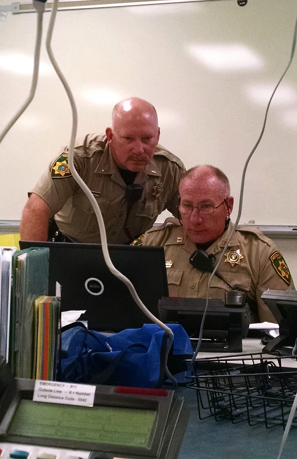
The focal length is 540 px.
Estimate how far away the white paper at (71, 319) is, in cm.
125.3
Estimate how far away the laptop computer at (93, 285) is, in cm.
139.9
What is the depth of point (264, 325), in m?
1.61
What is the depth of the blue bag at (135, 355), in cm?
95.8
